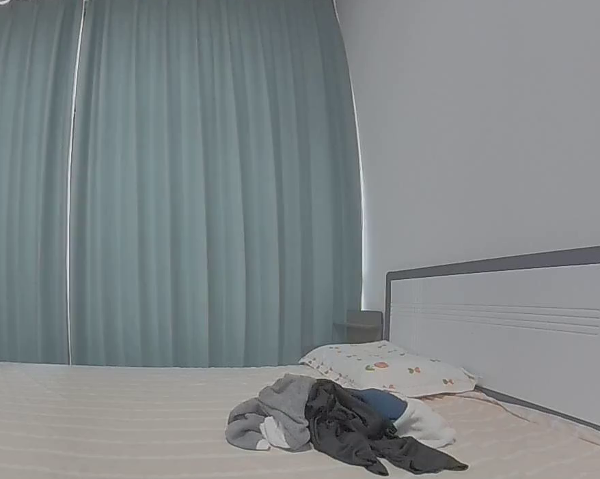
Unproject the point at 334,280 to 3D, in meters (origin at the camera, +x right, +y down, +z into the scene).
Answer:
(0.205, 0.237, 2.143)

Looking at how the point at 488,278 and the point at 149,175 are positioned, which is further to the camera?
the point at 149,175

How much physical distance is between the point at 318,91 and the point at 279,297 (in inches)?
51.68

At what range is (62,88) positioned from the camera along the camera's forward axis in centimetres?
179.6

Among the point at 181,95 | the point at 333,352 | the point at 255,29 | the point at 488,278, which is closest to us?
the point at 488,278

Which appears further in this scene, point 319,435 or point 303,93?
point 303,93

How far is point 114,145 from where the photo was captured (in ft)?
6.030

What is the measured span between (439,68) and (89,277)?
195.8 centimetres

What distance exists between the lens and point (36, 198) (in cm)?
164.1

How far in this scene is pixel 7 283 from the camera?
1506 mm

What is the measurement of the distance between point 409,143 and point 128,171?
4.771 feet

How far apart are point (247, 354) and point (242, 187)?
0.942 meters

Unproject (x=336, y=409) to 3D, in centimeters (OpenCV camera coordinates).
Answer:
(10.4, 39.1, 79.3)

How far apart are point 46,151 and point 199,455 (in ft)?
6.348

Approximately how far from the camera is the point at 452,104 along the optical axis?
1.461 m

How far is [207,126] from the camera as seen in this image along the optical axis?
2.028 metres

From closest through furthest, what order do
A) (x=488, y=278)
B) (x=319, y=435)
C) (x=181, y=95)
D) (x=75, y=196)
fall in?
1. (x=319, y=435)
2. (x=488, y=278)
3. (x=75, y=196)
4. (x=181, y=95)

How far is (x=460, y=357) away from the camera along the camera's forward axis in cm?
127.2

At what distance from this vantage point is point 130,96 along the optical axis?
191.7 centimetres

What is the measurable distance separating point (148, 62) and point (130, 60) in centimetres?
11.6

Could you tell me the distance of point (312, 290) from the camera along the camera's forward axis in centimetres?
208.6

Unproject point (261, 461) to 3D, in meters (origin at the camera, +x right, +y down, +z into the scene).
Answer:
(-0.051, 0.414, 0.588)
